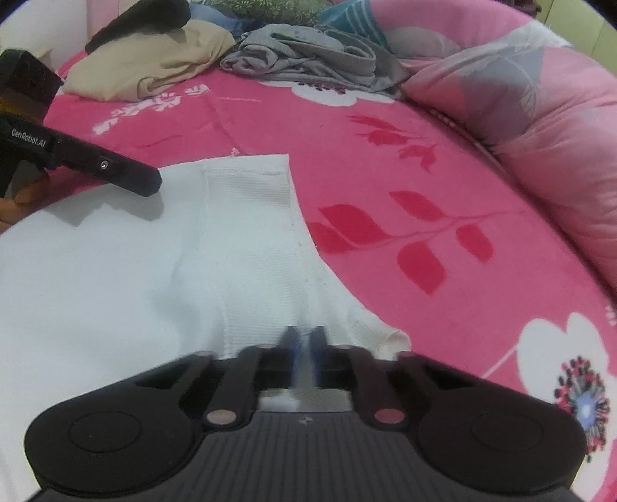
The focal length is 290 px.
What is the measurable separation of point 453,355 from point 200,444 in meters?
0.186

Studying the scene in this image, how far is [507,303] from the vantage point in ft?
0.709

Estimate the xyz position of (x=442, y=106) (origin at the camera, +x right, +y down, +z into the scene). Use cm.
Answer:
(22.1, -25.9, 38.0)

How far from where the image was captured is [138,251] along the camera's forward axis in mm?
147

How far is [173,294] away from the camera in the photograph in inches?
5.44

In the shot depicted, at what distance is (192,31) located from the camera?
1.082 feet

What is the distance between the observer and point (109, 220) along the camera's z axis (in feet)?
0.490

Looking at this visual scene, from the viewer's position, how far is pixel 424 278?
0.217m

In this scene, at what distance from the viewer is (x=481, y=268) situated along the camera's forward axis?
23.5cm

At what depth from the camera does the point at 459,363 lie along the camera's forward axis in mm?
178

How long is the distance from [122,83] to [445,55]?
0.500m

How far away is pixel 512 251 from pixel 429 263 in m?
0.126

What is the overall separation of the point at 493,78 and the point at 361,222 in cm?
30.8

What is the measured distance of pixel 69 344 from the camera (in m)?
0.122

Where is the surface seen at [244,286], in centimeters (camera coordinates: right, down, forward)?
(-3.3, 1.1, 14.7)

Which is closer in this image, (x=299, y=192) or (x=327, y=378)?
(x=327, y=378)

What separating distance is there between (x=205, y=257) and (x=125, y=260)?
5.0cm

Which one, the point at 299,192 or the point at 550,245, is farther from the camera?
the point at 550,245

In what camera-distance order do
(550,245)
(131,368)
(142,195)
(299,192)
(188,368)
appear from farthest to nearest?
(550,245) → (299,192) → (142,195) → (131,368) → (188,368)

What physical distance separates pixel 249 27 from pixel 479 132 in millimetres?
460

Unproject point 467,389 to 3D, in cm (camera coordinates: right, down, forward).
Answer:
(4.1, 3.1, 6.0)

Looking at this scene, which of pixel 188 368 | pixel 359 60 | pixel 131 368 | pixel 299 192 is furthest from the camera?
pixel 359 60

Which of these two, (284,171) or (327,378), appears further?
(284,171)
